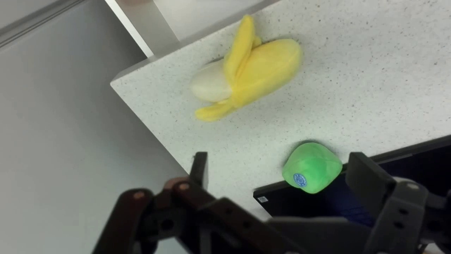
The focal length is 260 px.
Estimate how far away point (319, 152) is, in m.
0.341
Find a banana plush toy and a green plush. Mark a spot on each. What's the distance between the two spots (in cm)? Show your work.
Banana plush toy: at (267, 72), depth ≈ 25.4 cm
Green plush: at (311, 167), depth ≈ 33.5 cm
Difference across the image ≈ 12.7 cm
Depth difference = 33.5 − 25.4 = 8.1 cm
Straight-line distance = √(difference across the image² + depth difference²) = √(12.7² + 8.1²) = 15.1 cm
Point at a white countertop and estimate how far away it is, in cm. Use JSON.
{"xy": [369, 88], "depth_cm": 29.7}
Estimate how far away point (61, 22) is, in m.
0.400
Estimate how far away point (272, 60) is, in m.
0.255
